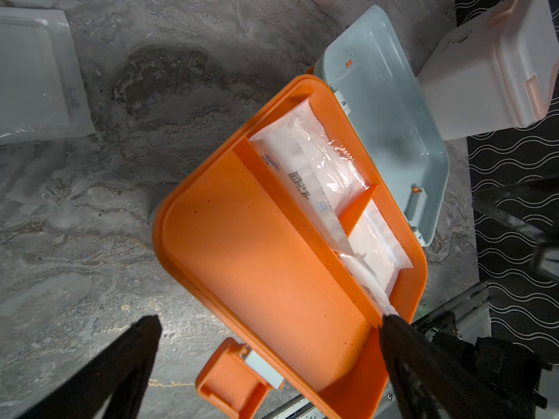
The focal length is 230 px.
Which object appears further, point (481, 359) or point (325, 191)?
point (481, 359)

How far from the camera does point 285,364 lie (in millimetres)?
160

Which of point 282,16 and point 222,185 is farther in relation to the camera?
point 282,16

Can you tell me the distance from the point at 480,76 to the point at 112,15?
20.48 inches

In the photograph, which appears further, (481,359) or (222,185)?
(481,359)

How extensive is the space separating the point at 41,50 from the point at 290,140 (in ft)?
0.715

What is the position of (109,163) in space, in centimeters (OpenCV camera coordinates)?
(-15.4, -3.9, 20.6)

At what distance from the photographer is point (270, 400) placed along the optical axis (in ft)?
0.958

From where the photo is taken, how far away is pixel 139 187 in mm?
218

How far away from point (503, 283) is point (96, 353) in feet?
2.702

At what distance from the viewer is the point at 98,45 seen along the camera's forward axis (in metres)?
0.200

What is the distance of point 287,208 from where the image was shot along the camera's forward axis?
0.174 m

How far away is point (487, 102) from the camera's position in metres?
0.406

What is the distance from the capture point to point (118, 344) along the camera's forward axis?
77 mm

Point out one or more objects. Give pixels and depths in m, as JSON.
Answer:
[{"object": "gauze", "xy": [309, 170], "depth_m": 0.153}]

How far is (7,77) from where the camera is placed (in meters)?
0.170

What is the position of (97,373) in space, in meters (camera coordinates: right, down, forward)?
(-0.051, 0.043, 0.066)

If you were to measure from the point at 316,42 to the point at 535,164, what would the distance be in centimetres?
56.7
